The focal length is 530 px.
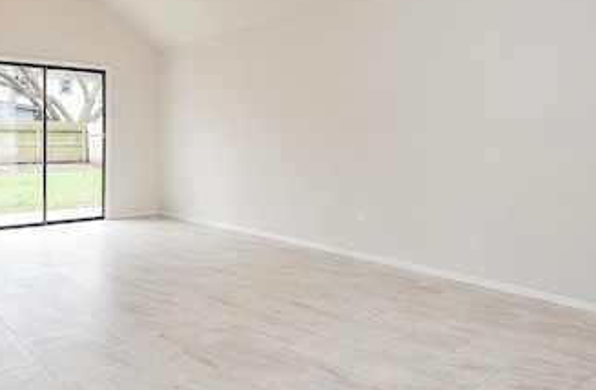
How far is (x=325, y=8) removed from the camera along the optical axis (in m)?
5.43

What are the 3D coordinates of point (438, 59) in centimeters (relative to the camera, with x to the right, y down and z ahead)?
(122, -118, 442)

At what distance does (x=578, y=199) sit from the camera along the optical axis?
3650 mm

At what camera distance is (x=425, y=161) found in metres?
4.61

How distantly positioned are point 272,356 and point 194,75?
531cm

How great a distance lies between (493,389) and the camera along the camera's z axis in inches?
101

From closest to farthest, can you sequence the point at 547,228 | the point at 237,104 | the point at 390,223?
the point at 547,228 < the point at 390,223 < the point at 237,104

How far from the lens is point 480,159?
4197 millimetres

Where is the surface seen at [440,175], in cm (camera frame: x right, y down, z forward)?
(124, -17, 451)

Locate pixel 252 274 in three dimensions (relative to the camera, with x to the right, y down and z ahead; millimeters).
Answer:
(-382, 680, 4772)

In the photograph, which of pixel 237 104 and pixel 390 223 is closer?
pixel 390 223

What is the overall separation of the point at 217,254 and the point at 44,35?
13.1ft

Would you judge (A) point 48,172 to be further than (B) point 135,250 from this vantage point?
Yes

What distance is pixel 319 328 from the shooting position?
3411 mm

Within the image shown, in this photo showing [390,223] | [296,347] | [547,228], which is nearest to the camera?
[296,347]

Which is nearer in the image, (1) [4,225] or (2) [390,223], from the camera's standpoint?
(2) [390,223]

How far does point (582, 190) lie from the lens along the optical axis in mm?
3628

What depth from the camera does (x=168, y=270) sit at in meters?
4.92

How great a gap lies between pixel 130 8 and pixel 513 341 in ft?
21.3

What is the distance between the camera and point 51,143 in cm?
734

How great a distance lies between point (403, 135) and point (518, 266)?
59.7 inches

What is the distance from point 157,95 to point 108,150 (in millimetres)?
1124

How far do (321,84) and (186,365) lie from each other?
3.45m
